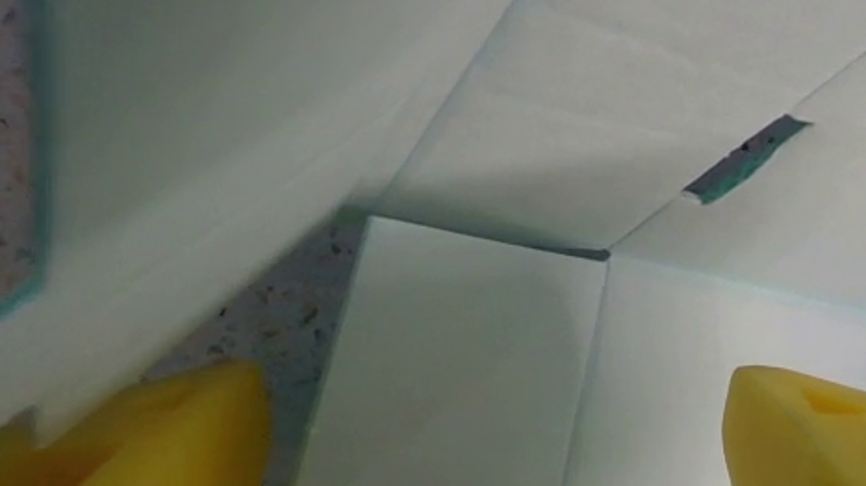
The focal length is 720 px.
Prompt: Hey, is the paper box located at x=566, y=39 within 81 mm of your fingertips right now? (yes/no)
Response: yes

